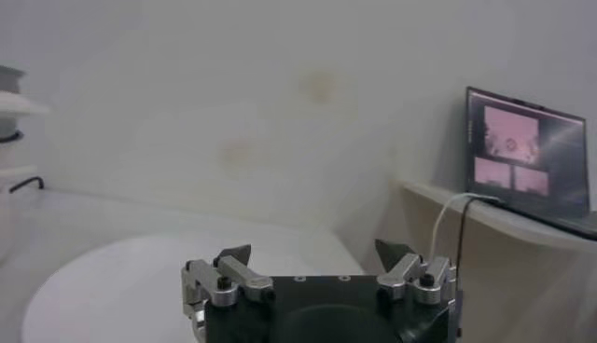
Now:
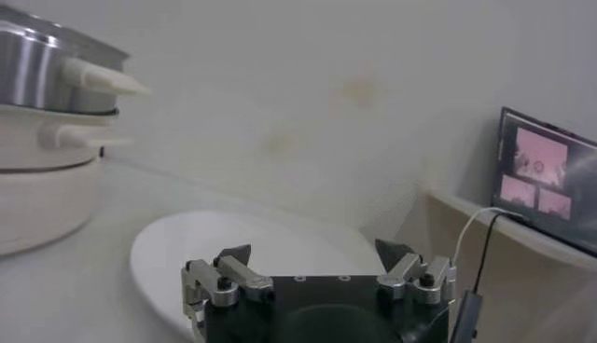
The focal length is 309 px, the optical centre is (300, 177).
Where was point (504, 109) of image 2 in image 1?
[469, 89]
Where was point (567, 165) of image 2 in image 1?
[540, 139]
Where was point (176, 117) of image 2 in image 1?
[120, 136]
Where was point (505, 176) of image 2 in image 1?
[477, 158]
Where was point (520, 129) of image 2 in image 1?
[487, 107]
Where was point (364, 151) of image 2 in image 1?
[328, 149]
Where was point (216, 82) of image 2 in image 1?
[160, 93]
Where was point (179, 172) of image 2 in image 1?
[131, 194]
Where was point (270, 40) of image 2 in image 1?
[213, 42]
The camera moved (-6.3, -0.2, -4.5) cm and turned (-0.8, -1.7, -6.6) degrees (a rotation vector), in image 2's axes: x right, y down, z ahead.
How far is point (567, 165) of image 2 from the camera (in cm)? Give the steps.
Match in image 1: (540, 139)
Lens distortion: small
Without the rotation = (540, 139) rotated by (0.8, 1.7, 6.6) degrees = (558, 163)
Parallax in x = 558 - 567 = -9 px, too small to triangulate
Depth ~ 77.5 cm
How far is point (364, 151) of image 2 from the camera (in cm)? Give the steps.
Match in image 1: (328, 149)
Lens distortion: small
Without the rotation = (328, 149) rotated by (0.8, 1.7, 6.6) degrees = (341, 149)
Parallax in x = 341 - 364 = -23 px
Pixels from centre = 341 - 300 = 41 px
Depth = (focal length * move right - pixels from centre * move ahead) / parallax = (309 * (-6.3) - 41 * (-4.5)) / (-23) = (-1946.7 - (-184.5)) / (-23) = -1762.2 / (-23) = 76.6 cm
